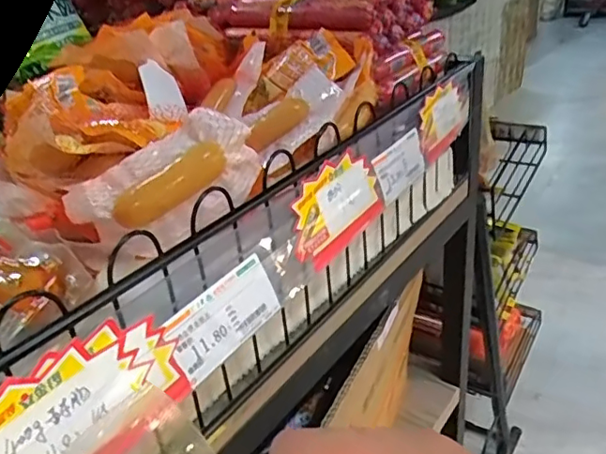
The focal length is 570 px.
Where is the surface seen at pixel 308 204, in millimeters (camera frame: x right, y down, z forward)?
(3, -16, 382)

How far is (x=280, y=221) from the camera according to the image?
372mm

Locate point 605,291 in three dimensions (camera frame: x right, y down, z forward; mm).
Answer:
(913, 194, 1708)

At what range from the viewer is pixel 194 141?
0.353m

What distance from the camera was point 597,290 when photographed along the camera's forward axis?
1708 millimetres

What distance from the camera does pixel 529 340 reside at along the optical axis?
3.842ft

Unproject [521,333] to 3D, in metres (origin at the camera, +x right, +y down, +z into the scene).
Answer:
(0.448, 0.219, 1.162)

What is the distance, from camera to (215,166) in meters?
0.355

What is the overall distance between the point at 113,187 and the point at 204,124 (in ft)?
0.223

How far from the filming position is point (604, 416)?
1.302 meters

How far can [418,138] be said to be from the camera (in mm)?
505

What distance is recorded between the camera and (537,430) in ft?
4.216

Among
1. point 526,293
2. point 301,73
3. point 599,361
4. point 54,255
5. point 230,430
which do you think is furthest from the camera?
point 526,293

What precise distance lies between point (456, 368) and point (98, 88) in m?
0.606

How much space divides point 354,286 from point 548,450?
3.261 feet

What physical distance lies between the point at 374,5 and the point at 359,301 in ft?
0.831

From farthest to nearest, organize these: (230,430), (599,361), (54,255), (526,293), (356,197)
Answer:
1. (526,293)
2. (599,361)
3. (356,197)
4. (230,430)
5. (54,255)

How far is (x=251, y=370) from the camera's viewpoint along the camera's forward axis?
401 mm

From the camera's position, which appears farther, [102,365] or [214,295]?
[214,295]

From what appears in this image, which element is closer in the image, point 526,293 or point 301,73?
point 301,73

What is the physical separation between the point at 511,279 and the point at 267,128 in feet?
2.191

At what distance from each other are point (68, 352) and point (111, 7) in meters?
0.554

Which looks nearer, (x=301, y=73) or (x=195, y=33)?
(x=301, y=73)
